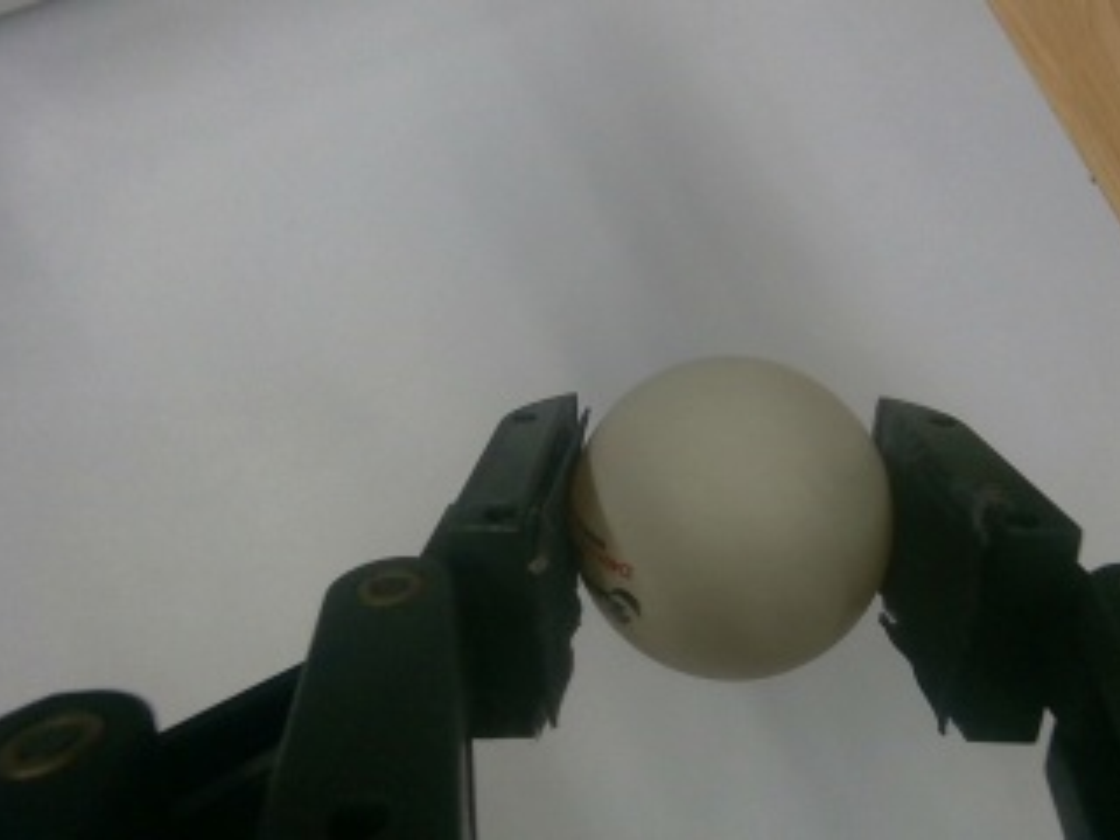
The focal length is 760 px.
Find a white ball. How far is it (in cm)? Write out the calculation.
Position in the image: (729, 481)
Opposite edges: (731, 358), (731, 677)
Apparent size = 677 - 358 = 319 px
True size ≈ 3.8 cm
Distance = focal length × true size / apparent size = 760 × 3.8 / 319 = 9.1 cm
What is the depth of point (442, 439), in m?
0.255
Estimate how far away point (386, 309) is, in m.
0.257
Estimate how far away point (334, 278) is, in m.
0.254
